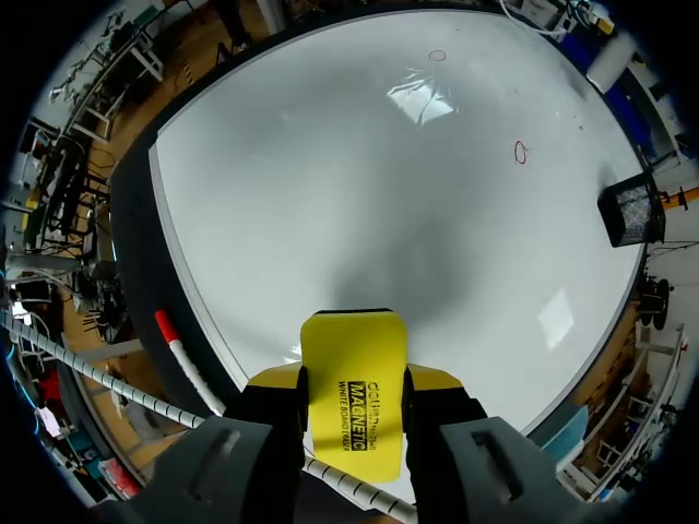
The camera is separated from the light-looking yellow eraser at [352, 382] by 90mm.
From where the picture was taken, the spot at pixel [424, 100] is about 180mm away.
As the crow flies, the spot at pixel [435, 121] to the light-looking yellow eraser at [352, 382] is 222mm.
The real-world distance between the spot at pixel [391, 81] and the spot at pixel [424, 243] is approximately 180mm.
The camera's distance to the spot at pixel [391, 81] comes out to 183mm.
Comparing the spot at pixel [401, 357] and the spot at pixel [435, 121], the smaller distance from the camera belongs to the spot at pixel [401, 357].
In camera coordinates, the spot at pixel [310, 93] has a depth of 186mm.
